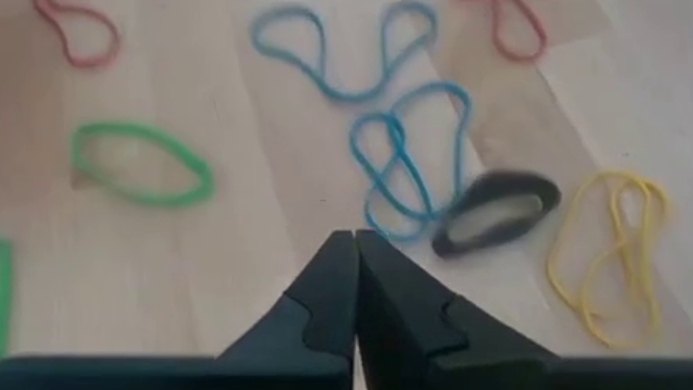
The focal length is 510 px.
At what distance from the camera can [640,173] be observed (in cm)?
23.4

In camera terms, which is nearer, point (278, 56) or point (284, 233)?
point (284, 233)

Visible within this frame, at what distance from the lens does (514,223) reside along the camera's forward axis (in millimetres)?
221

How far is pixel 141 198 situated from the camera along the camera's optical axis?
0.227 meters

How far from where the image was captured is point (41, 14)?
0.274 m

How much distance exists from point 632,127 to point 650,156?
16 mm

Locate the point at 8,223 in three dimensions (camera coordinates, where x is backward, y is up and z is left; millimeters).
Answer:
(-221, -14, 157)

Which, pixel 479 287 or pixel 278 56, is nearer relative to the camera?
pixel 479 287

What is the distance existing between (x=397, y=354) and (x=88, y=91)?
0.788 ft

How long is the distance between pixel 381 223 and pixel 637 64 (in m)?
0.152

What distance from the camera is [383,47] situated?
0.863 feet

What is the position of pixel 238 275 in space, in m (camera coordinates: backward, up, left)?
(-0.213, -0.034, 0.046)

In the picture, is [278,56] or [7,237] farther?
[278,56]

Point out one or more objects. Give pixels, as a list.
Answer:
- black band (497, 208)

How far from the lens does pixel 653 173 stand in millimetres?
234

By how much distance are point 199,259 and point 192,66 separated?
4.18 inches

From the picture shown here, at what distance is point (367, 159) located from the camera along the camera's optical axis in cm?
23.6

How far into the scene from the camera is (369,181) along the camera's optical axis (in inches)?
9.11
